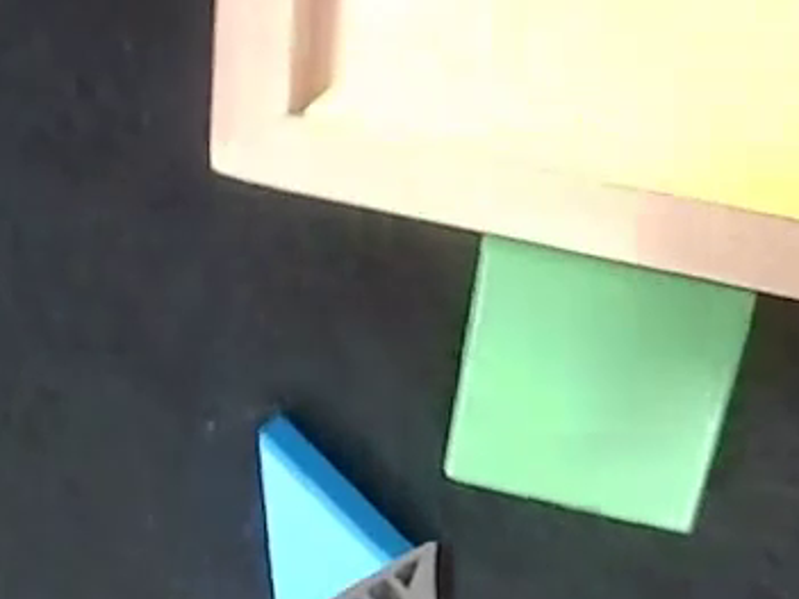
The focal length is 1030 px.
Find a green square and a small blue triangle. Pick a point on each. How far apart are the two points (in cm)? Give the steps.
Green square: pixel (597, 381), depth: about 13.8 cm
Small blue triangle: pixel (328, 540), depth: about 15.5 cm
Offset in the image plane: about 4.5 cm
Depth offset = 15.5 - 13.8 = 1.7 cm
Total distance = sqrt(offset in the image plane^2 + depth offset^2) = sqrt(4.5^2 + 1.7^2) = 4.8 cm
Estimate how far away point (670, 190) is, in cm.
12.8
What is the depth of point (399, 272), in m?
0.15
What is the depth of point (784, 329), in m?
0.14
